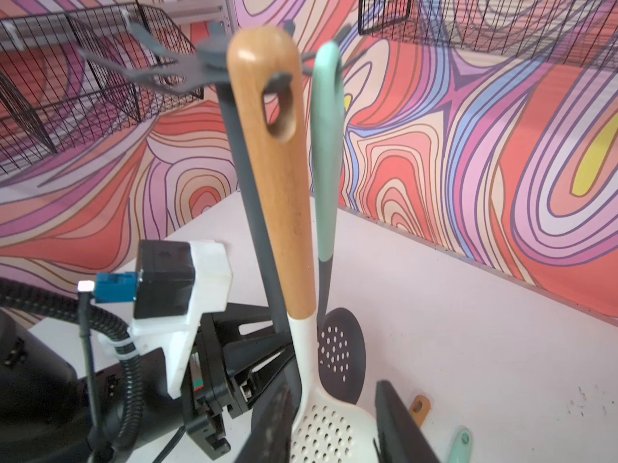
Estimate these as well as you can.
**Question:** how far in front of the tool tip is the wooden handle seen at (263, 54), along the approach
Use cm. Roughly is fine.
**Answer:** 3 centimetres

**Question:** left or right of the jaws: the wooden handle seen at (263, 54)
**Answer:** left

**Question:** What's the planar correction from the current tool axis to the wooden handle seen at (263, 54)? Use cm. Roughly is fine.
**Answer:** left: 2 centimetres, up: 10 centimetres

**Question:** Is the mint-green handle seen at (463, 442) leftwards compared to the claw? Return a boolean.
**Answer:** false

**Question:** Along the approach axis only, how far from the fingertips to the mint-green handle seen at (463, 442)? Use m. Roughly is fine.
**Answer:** 0.15 metres

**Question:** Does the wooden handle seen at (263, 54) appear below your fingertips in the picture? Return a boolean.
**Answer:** false

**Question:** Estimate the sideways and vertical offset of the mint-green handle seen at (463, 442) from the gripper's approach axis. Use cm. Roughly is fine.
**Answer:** right: 17 centimetres, down: 30 centimetres

